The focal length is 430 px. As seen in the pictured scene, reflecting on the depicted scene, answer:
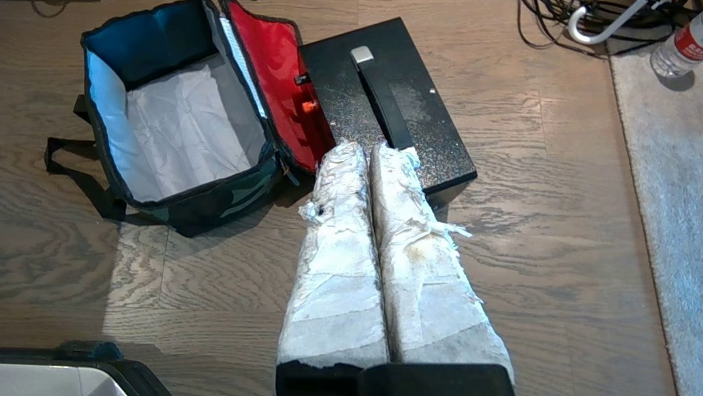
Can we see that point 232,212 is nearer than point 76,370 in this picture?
No

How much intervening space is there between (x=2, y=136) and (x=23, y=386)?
51.8 centimetres

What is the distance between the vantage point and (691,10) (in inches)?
32.84

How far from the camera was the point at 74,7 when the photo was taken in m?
0.788

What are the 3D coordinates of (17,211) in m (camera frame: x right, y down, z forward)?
(-0.550, 0.023, 0.679)

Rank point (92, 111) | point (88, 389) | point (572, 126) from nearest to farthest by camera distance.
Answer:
1. point (88, 389)
2. point (92, 111)
3. point (572, 126)

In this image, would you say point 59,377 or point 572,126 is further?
point 572,126

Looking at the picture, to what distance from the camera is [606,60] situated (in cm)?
80.7

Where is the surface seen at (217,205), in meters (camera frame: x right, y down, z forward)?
(-0.191, 0.010, 0.603)

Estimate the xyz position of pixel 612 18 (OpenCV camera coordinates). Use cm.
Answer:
(48.5, -33.5, 82.3)

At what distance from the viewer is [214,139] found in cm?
72.1

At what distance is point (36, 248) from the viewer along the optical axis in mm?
665

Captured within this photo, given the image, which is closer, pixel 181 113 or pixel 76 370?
pixel 76 370

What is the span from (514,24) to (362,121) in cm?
42.8

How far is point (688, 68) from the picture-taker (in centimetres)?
76.8

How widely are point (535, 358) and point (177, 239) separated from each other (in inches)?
22.68

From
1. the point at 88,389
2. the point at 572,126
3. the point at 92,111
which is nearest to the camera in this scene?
the point at 88,389

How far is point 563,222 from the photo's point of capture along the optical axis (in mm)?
719

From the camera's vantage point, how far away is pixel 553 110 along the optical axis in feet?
2.538

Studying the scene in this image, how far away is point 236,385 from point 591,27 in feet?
2.838

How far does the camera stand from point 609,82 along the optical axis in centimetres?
79.5

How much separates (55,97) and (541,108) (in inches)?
33.90

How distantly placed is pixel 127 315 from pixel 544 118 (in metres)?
0.755
